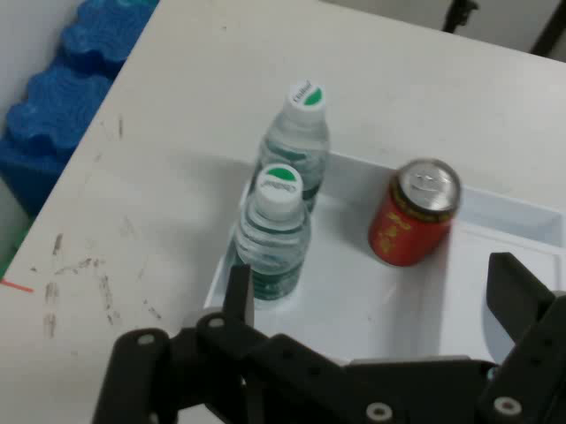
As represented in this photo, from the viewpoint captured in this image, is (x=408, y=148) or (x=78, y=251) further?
(x=408, y=148)

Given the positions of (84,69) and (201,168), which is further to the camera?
(84,69)

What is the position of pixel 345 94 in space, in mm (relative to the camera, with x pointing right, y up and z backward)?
(75, 143, -650)

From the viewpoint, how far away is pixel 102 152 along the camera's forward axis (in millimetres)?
580

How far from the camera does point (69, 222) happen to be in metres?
0.536

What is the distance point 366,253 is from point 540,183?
0.745ft

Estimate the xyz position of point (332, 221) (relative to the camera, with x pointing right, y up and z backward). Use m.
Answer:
(0.051, -0.010, -0.558)

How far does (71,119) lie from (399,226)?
1.367ft

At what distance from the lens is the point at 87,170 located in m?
0.567

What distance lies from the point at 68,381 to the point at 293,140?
0.924 feet

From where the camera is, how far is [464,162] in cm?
61.4

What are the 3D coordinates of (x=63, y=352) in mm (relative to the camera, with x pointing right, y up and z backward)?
(-194, -124, -475)

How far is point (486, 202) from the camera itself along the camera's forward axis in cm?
51.7

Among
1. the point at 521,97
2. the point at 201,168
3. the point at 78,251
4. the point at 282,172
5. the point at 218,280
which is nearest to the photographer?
the point at 282,172

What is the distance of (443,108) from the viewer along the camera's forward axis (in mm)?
651

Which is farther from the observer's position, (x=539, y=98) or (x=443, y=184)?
(x=539, y=98)

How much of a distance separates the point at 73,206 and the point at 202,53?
0.822 ft

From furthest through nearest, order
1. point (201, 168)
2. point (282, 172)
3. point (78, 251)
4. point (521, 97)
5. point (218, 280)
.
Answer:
point (521, 97) > point (201, 168) > point (78, 251) > point (218, 280) > point (282, 172)

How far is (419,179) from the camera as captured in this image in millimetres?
460

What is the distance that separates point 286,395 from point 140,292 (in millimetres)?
423

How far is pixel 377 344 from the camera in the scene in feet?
1.628

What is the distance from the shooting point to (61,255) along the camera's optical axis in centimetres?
51.8

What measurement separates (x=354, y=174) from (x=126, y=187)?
236 millimetres
